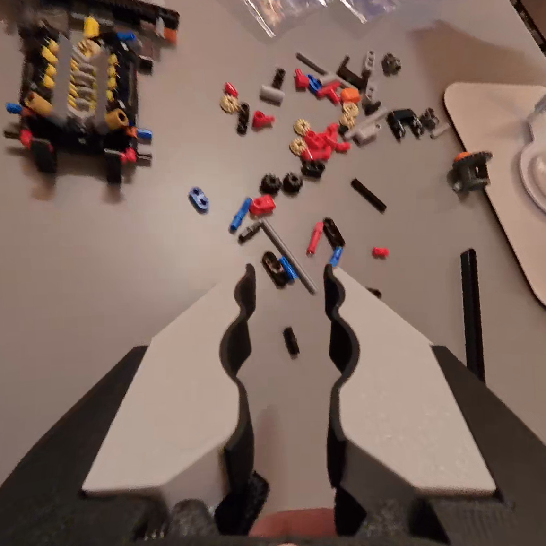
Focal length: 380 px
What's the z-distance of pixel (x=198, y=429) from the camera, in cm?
Around 7.1cm.
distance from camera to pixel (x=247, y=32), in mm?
It's about 308mm away.
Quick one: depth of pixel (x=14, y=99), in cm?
About 23.1cm.
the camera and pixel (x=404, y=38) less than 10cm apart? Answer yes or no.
No
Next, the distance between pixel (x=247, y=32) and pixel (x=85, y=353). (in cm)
Approximately 26.1cm.
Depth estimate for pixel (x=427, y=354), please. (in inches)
Approximately 3.5in.
